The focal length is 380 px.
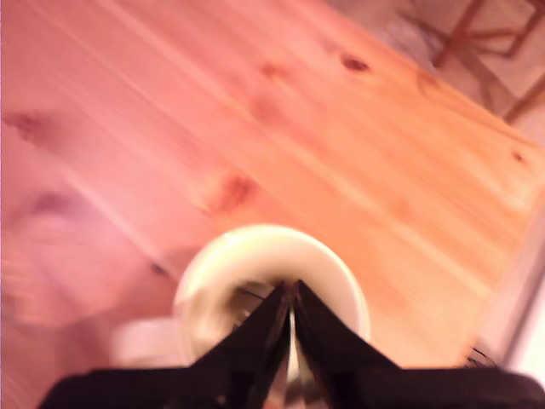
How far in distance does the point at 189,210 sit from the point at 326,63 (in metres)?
0.203

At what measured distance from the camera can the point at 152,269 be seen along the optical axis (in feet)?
0.804

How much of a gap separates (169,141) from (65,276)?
11.9 centimetres

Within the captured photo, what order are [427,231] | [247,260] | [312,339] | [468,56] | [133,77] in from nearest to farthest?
[312,339]
[247,260]
[427,231]
[133,77]
[468,56]

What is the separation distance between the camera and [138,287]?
238 mm

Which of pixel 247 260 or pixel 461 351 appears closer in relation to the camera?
pixel 247 260

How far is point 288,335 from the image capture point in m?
0.109

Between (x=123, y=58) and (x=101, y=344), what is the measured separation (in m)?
0.233

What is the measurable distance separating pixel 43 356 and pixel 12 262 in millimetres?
61

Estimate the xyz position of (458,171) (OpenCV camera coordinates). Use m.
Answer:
(0.157, -0.031, 0.329)

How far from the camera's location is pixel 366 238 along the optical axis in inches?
11.13

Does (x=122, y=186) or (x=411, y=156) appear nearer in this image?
(x=122, y=186)

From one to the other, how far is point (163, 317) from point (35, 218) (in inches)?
4.18

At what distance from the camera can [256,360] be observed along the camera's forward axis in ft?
0.260

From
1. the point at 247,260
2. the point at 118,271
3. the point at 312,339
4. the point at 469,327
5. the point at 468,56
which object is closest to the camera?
the point at 312,339

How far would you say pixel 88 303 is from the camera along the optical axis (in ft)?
0.752

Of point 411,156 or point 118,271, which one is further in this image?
point 411,156

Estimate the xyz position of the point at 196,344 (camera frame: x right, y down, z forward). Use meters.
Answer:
(-0.033, 0.058, 0.162)

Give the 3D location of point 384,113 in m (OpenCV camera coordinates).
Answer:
(0.099, -0.085, 0.349)

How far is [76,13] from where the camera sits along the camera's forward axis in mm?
343

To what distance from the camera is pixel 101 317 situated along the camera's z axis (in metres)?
0.227

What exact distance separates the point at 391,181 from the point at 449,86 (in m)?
0.143

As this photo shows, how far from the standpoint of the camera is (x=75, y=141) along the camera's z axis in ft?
0.921
